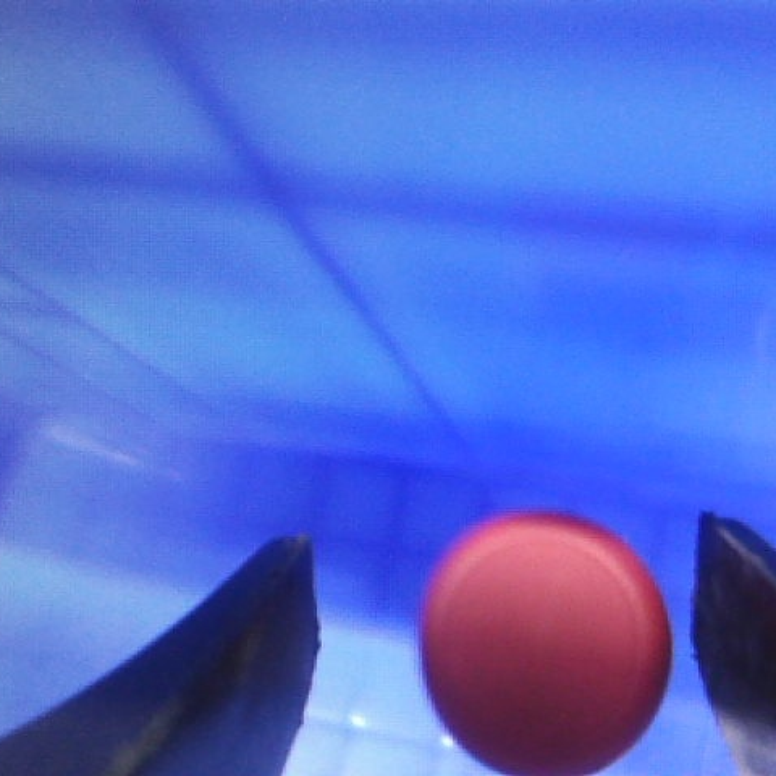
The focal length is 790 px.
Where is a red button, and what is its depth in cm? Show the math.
Position in the image: (547, 641)
Endpoints: (421, 643), (671, 643)
Span in pixels = 671 - 421 = 250 px
Physical span ≈ 3.6 cm
Distance from the camera = focal length × physical span / span in pixels = 790 × 3.6 / 250 = 11.4 cm
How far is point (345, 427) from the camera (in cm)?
16.9
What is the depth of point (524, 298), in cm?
9.0
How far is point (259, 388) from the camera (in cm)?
15.1
